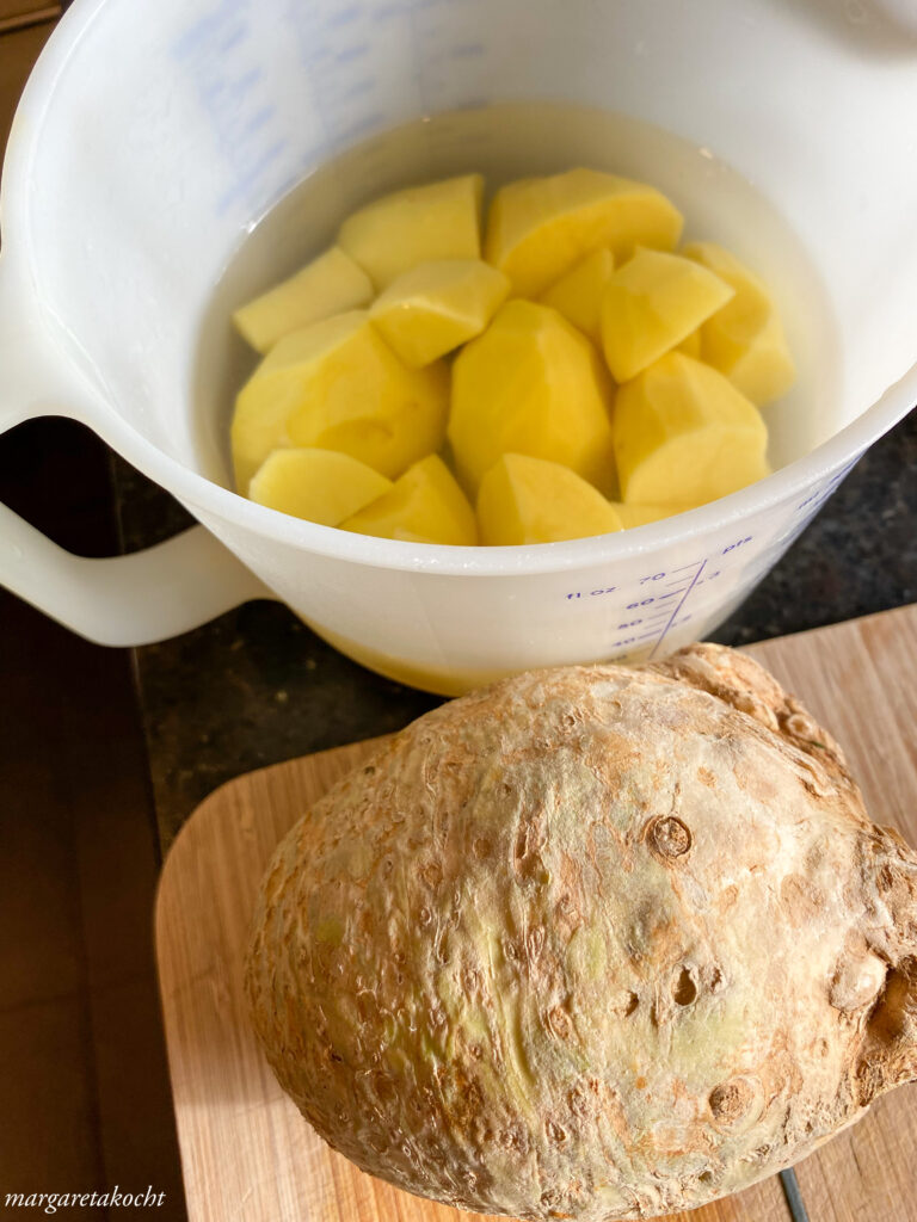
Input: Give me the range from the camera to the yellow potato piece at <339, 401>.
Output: Approximately 0.375 meters.
